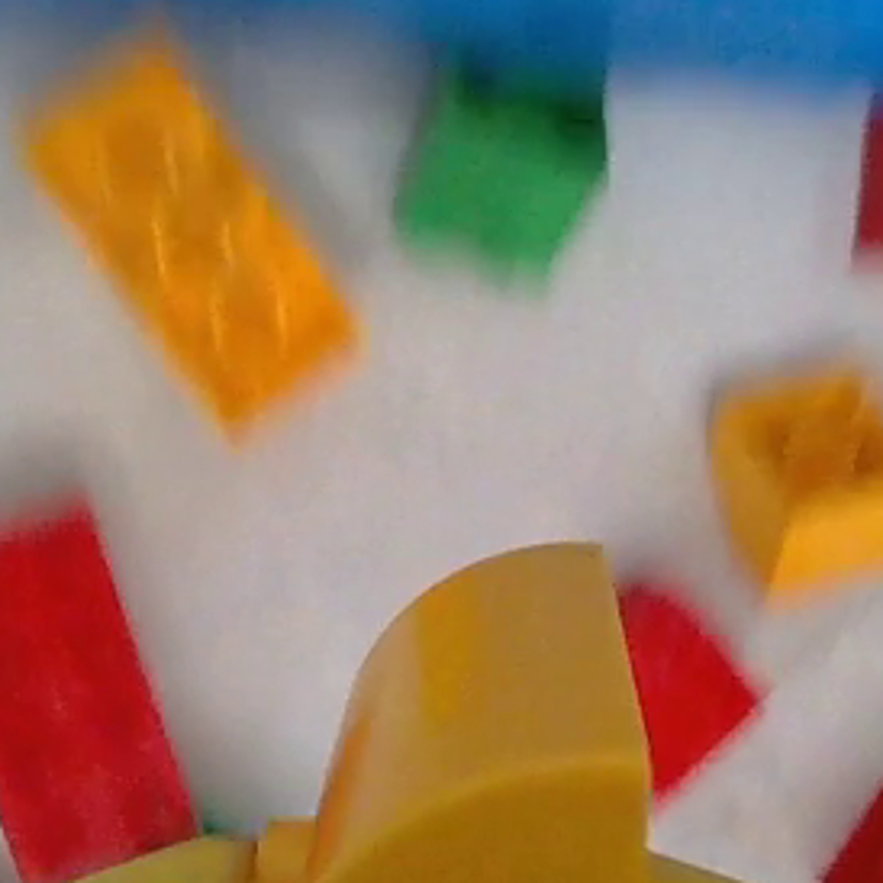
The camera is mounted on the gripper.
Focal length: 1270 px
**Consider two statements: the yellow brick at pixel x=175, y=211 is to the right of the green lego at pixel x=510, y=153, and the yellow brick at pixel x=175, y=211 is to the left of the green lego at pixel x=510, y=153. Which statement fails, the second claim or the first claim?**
the first claim

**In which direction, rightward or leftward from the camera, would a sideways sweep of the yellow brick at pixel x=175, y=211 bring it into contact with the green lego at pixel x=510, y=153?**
rightward

